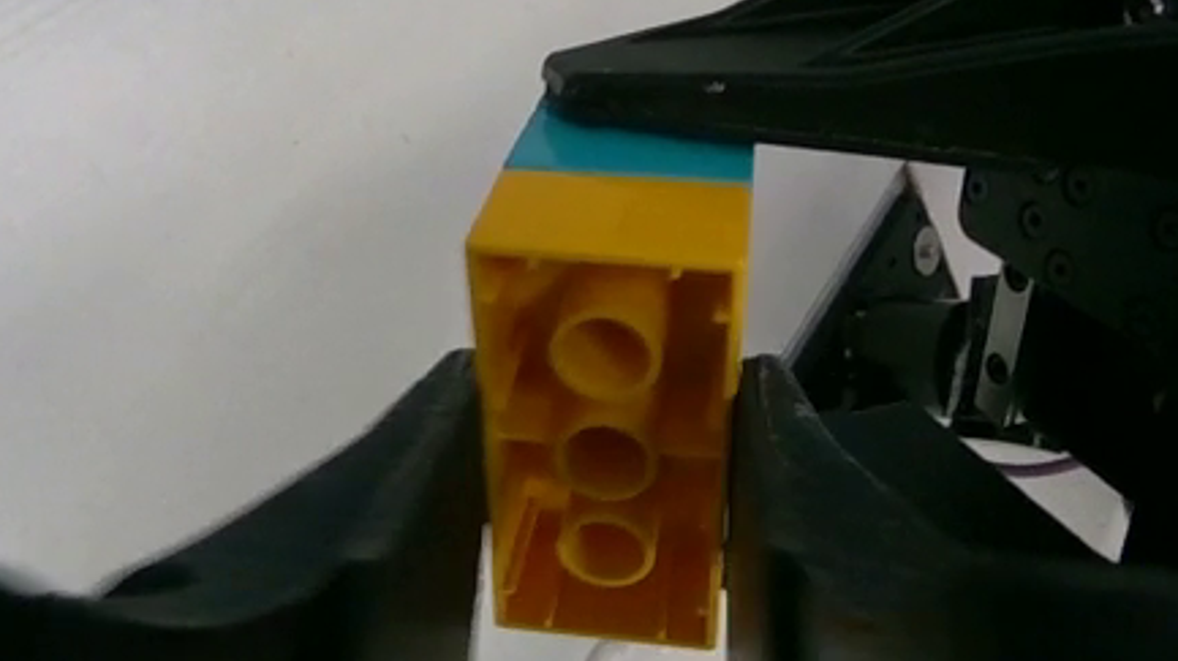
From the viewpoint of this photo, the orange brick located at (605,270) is 12.2 centimetres away.
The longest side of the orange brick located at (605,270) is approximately 6.8 centimetres.
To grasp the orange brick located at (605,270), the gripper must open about 3.0 centimetres.
